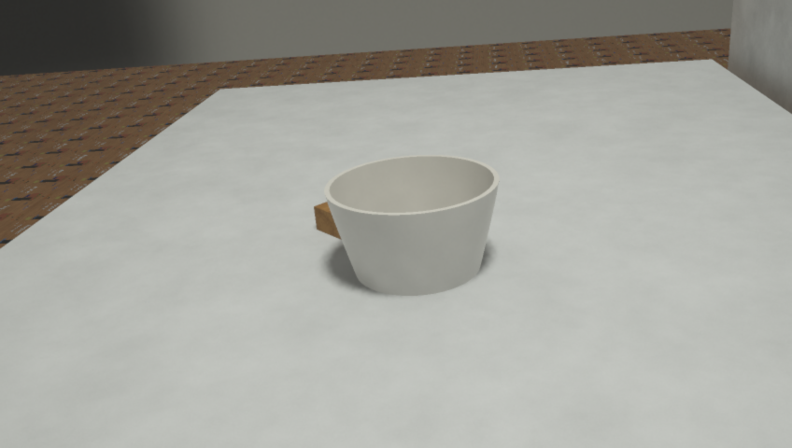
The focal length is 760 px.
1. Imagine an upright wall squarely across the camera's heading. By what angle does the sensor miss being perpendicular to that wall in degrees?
68
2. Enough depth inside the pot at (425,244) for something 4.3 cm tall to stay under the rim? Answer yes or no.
Yes
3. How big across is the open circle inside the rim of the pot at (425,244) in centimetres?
12.8
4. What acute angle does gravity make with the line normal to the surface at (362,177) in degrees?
78
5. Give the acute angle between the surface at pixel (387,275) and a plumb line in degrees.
14
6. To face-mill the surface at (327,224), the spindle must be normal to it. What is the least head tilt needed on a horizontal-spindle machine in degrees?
0
